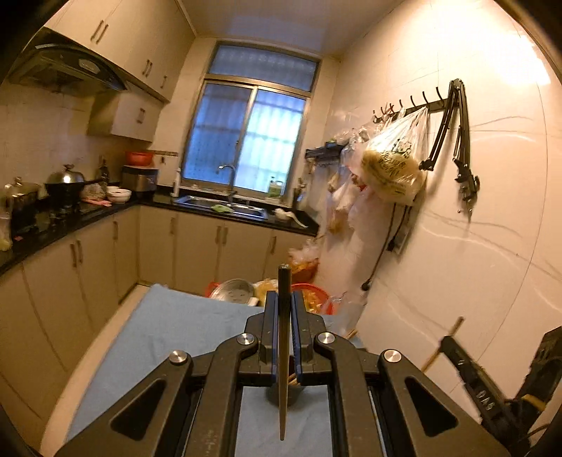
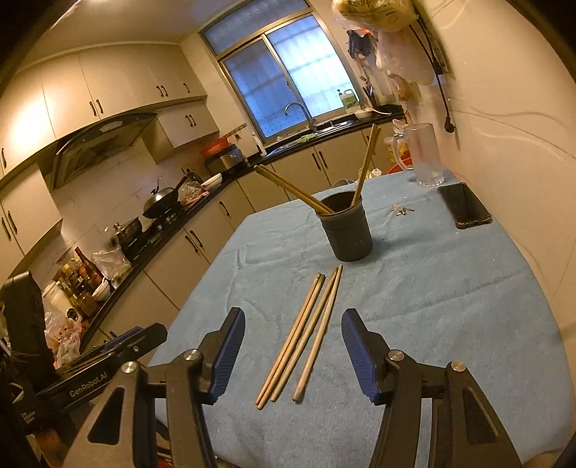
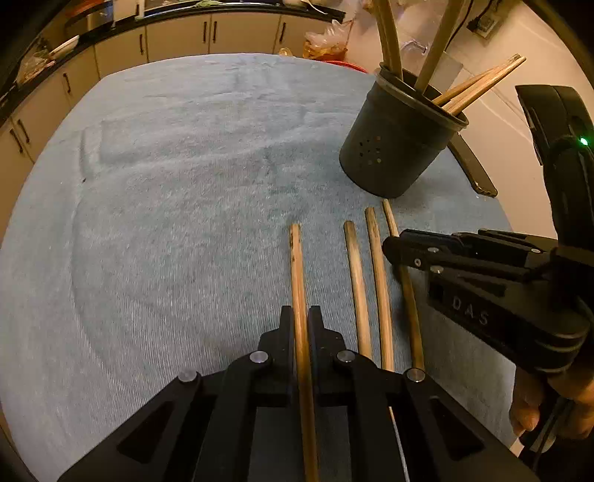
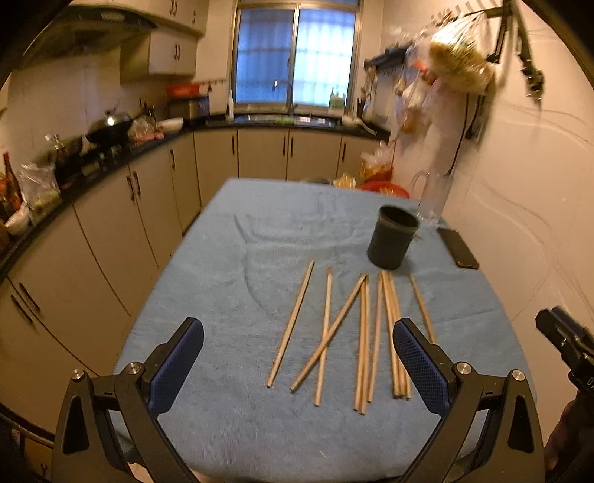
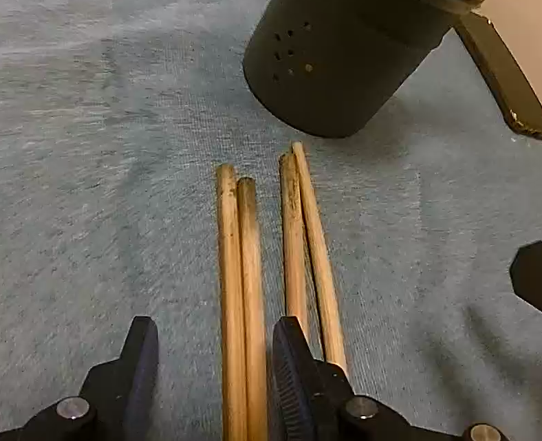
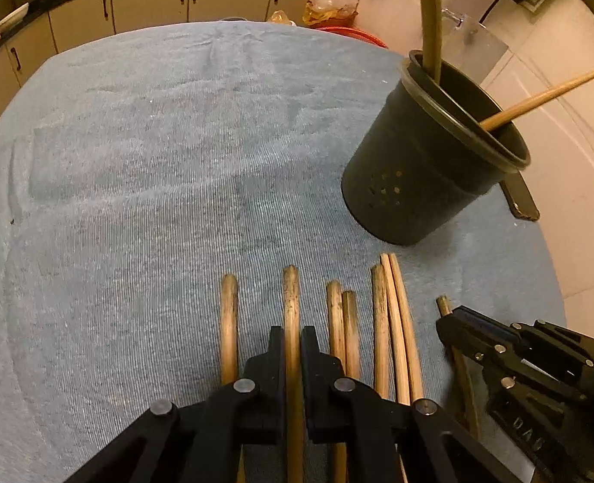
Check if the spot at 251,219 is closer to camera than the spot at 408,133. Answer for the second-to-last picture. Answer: yes
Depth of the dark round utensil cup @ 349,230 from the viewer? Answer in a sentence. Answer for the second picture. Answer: I'd say 33.7 cm.
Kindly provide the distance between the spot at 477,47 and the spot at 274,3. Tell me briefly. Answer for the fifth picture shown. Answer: 26.0 cm or so.
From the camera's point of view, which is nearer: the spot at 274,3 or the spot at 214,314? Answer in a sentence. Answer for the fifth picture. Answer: The spot at 214,314 sits closer.
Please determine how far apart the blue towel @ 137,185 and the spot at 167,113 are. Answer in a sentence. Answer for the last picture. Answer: I'd say 7.5 cm.
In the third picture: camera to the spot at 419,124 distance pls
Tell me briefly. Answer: Roughly 11.5 cm from the viewpoint.
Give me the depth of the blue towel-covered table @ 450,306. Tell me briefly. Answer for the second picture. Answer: Close to 21.7 cm.
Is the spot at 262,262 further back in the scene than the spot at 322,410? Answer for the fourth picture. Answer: yes
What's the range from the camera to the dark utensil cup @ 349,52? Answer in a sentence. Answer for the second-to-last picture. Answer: The camera is 15.7 cm from the dark utensil cup @ 349,52.
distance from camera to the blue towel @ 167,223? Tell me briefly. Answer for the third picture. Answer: 13.2 cm from the camera.
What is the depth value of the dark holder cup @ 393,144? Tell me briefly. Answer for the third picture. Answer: Maybe 13.8 cm.
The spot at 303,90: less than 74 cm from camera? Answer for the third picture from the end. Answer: no
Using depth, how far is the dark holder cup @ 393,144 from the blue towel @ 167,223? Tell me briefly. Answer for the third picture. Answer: ~16.5 cm
